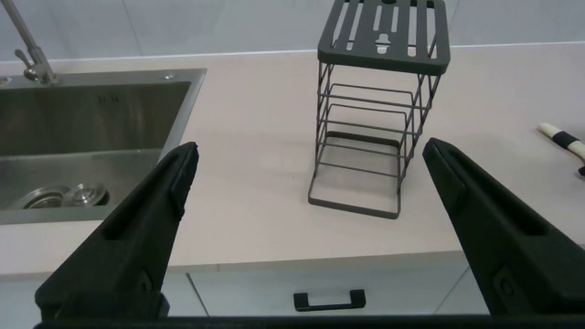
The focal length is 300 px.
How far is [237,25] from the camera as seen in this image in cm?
69.1

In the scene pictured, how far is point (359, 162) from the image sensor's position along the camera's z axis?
0.429m

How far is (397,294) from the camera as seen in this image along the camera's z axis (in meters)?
0.429

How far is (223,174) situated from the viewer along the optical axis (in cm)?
41.5

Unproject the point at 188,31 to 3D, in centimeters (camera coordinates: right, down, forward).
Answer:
(-23.4, -32.3, 69.1)

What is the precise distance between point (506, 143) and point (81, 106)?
80.5 centimetres

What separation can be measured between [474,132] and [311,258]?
0.360m

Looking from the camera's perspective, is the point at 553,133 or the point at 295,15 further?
the point at 295,15

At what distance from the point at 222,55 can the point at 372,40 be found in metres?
0.541

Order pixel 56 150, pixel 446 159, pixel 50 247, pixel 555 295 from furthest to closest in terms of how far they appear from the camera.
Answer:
pixel 56 150 > pixel 50 247 > pixel 446 159 > pixel 555 295

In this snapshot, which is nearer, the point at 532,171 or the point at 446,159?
the point at 446,159

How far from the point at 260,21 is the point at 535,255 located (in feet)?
2.395

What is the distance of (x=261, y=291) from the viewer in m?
0.396

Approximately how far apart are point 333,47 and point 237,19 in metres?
0.497

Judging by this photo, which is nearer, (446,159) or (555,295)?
(555,295)

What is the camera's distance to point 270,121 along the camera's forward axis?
50.8 centimetres

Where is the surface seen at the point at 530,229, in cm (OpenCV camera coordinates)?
(6.6, 1.6, 8.1)

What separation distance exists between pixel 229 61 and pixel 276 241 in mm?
507

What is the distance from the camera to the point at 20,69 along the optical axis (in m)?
0.674

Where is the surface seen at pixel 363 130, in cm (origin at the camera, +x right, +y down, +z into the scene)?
(11.9, -6.6, 48.6)

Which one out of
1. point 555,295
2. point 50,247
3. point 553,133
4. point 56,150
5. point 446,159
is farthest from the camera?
point 56,150

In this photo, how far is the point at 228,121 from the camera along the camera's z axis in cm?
50.9

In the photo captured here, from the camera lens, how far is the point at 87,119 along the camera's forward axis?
64.9 cm
